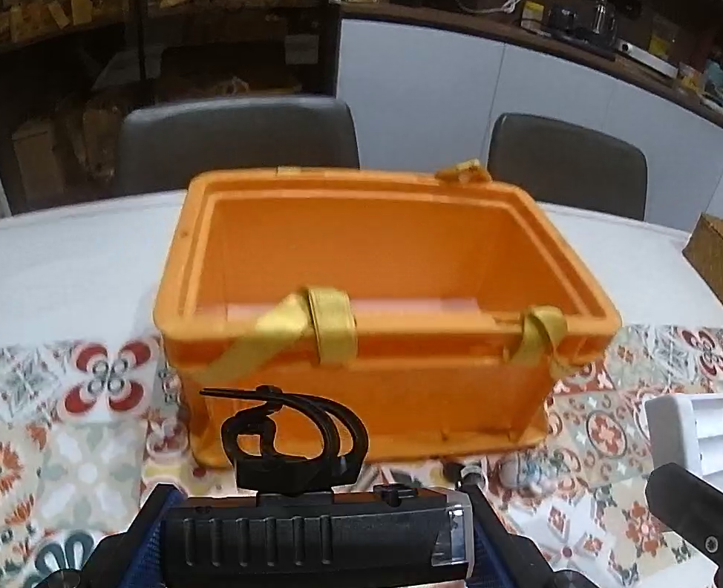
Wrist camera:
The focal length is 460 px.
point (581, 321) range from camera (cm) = 26.7
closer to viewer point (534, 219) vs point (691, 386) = point (534, 219)
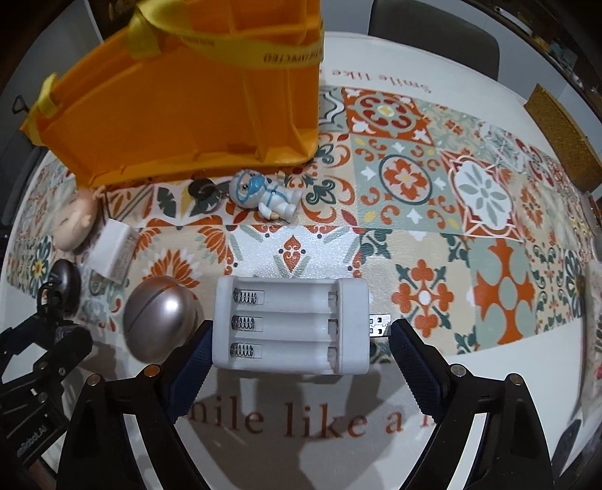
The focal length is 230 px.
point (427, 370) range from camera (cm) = 7.2
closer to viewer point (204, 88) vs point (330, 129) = point (204, 88)
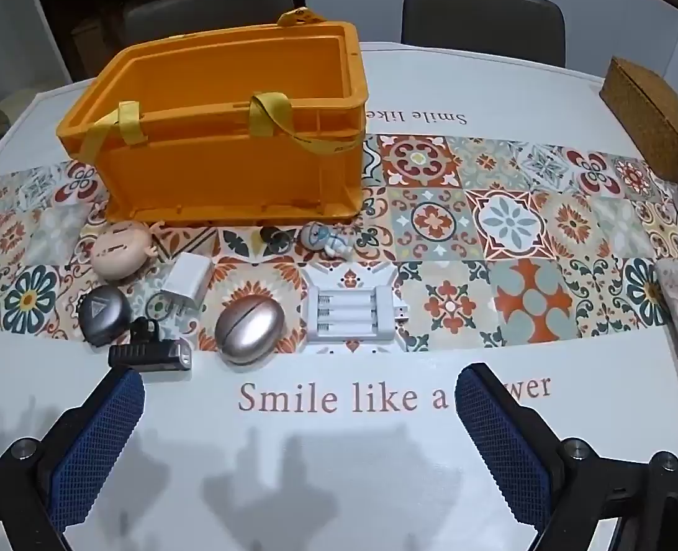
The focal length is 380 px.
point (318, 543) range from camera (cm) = 23.9
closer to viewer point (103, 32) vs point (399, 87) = point (399, 87)
